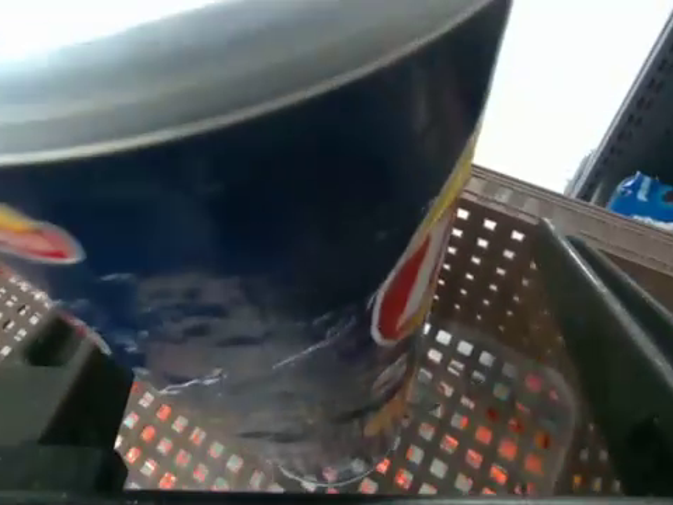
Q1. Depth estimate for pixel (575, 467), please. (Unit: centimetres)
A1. 18.6 cm.

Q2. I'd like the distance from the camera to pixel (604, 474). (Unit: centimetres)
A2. 17.5 cm.

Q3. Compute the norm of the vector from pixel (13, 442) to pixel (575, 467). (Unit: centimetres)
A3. 19.7 cm.

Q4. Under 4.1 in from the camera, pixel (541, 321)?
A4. No.

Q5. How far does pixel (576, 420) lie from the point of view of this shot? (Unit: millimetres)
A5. 198 mm.

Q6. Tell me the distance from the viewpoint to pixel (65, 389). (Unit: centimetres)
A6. 7.4 cm.

